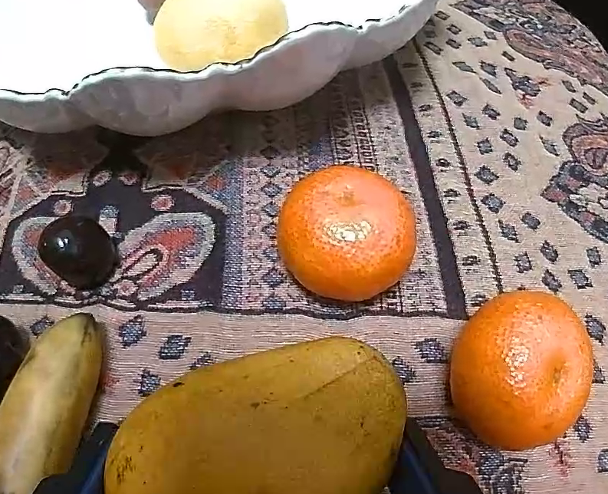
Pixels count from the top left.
d_depth(the spot at pixel [255, 219], the spot at pixel [50, 487]): 11 cm.
range to the spot at pixel [63, 157]: 21 cm.
closest to lens, the spot at pixel [245, 163] or the spot at pixel [388, 255]: The spot at pixel [388, 255].
depth diff the spot at pixel [222, 6] - the spot at pixel [402, 465]: 8 cm.
